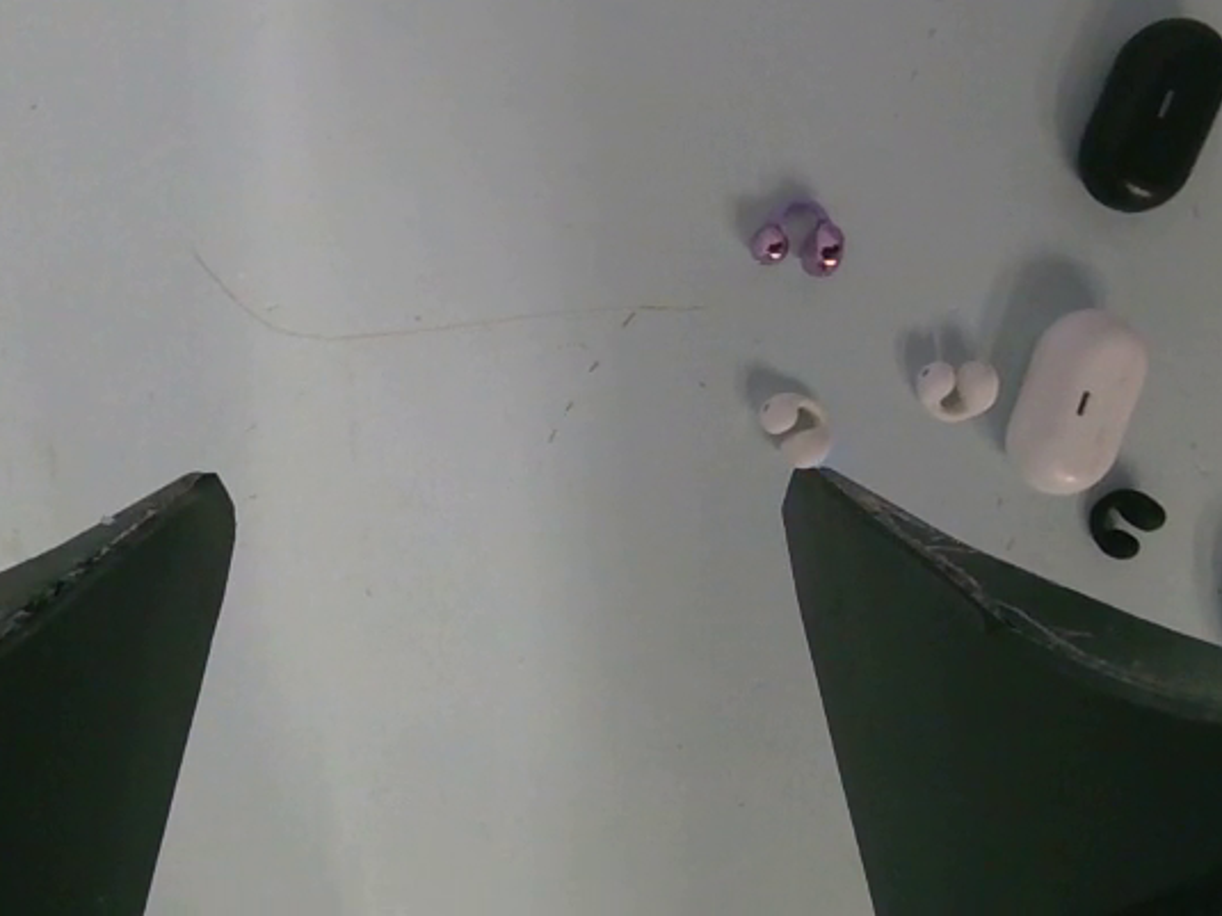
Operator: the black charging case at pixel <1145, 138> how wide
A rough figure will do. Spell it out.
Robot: Thirty-eight millimetres.
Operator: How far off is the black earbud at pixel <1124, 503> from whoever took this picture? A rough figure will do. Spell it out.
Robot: Three hundred sixty-nine millimetres.
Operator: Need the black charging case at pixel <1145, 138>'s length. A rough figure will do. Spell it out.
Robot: Sixty-six millimetres.
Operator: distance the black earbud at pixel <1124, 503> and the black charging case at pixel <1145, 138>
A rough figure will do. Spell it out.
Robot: One hundred thirty-six millimetres.
